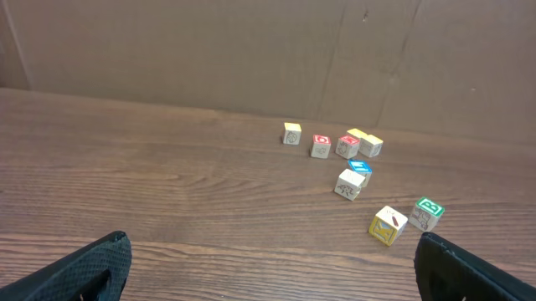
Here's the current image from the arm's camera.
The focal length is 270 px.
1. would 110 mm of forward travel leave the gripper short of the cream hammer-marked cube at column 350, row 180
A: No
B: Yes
B
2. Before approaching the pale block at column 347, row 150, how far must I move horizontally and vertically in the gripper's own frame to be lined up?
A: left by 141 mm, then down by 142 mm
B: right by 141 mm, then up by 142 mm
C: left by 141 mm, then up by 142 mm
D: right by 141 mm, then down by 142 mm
D
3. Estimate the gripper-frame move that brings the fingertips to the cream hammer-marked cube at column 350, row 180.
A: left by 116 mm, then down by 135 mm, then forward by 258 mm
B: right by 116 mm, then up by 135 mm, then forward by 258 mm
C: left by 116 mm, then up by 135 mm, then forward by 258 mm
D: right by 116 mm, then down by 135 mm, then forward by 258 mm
D
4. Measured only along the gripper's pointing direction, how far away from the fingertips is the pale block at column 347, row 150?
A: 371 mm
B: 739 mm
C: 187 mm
A
